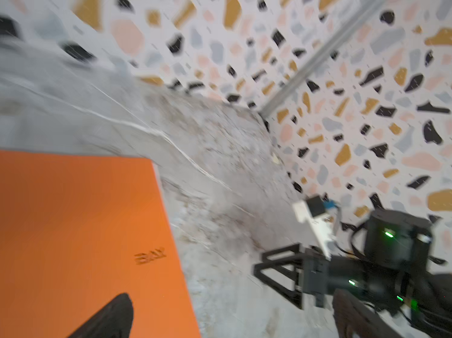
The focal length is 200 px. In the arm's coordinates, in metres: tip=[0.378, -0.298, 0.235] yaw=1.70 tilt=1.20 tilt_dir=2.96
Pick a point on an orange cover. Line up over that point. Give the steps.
Orange cover: at (56, 234)
Going straight down, the gripper lands at: (114, 331)
Error right in the picture ≈ -0.089 m
Error up in the picture ≈ 0.086 m
Picture right, in the arm's axes = (cos(yaw), sin(yaw)) = (cos(1.70), sin(1.70)) = (-0.129, 0.992)
Picture up, in the arm's axes = (-sin(yaw), cos(yaw)) = (-0.992, -0.129)
Move = error right × picture right + error up × picture up = -0.089 × (-0.129, 0.992) + 0.086 × (-0.992, -0.129) = (-0.074, -0.099) m
Target = tip + move = (0.378, -0.298) + (-0.074, -0.099) = (0.304, -0.397) m
Distance to move = √((-0.074)² + (-0.099)²) = 0.124 m
Lined up to begin with (within 0.02 m)? 0.124 ≥ 0.02, so no
